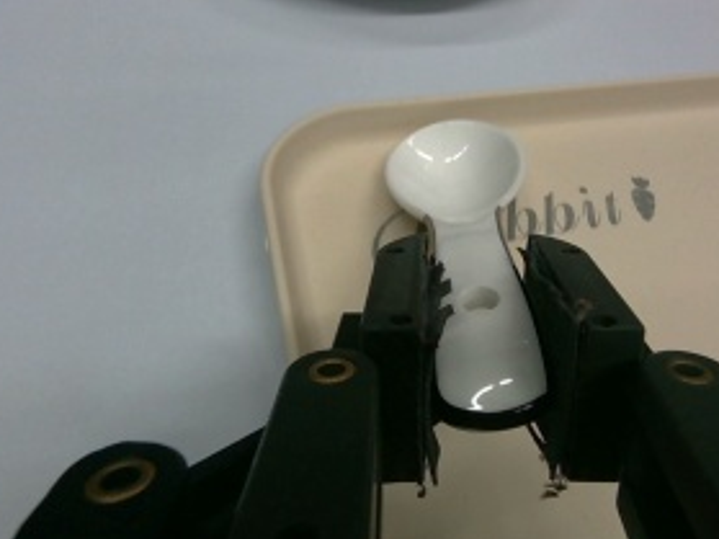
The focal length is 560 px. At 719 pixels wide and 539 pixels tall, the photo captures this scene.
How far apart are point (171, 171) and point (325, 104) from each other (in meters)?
0.061

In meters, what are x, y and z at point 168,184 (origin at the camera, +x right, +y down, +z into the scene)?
(-0.060, -0.027, 0.186)

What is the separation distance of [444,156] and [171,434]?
11.4cm

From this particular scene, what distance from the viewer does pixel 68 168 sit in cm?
18.9

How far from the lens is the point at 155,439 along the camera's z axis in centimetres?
13.9

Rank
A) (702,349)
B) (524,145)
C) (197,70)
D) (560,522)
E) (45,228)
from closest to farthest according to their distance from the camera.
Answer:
(560,522) → (702,349) → (45,228) → (524,145) → (197,70)

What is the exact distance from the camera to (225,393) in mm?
146

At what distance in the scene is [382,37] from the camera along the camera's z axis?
0.781 feet

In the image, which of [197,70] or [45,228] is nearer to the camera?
[45,228]

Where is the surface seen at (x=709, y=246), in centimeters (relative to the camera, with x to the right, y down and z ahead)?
(11.6, -0.8, 17.2)

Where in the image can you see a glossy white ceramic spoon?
(465, 279)

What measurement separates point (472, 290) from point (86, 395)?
0.333ft

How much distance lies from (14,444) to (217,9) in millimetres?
186

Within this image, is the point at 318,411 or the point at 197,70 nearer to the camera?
the point at 318,411

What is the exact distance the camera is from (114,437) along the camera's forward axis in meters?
0.139

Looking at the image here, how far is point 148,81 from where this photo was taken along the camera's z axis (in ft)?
0.708

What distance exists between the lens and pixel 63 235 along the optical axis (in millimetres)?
174

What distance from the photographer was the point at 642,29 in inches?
9.92
